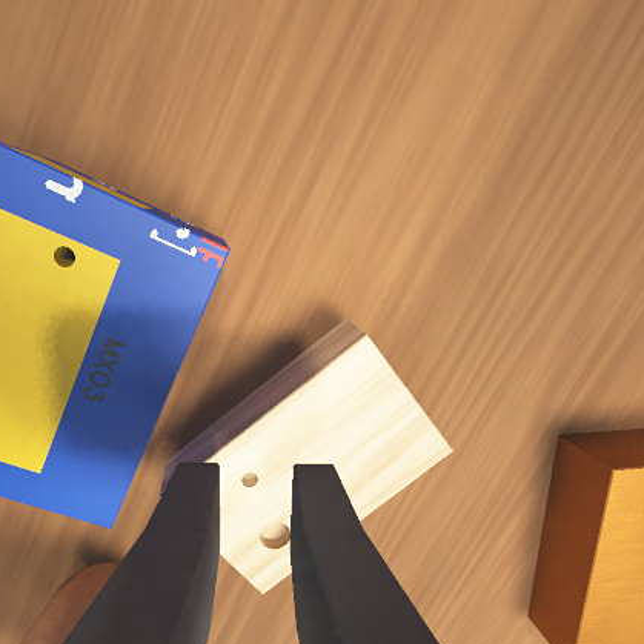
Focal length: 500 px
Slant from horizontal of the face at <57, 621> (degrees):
84
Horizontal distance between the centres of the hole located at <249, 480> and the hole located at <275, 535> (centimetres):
2.4
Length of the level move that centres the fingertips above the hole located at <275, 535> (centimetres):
4.2
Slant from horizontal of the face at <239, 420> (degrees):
90
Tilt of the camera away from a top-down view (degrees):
17
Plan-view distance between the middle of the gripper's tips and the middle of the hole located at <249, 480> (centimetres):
1.9
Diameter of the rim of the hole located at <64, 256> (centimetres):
0.5
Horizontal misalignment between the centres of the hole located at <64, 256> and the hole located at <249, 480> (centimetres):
8.5
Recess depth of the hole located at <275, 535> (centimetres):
0.6
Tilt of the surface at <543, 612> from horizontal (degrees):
90
